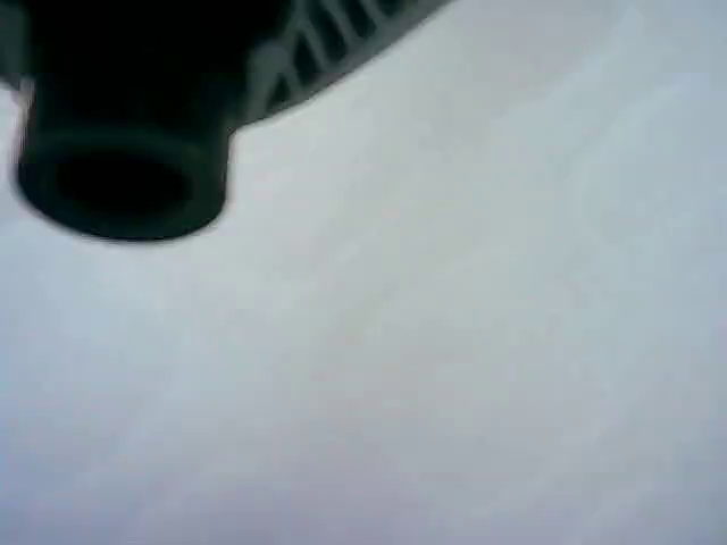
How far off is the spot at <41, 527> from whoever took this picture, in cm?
26.3 cm
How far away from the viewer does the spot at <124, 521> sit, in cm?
26.7 cm
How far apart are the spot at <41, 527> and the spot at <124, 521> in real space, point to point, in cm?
4.2 cm
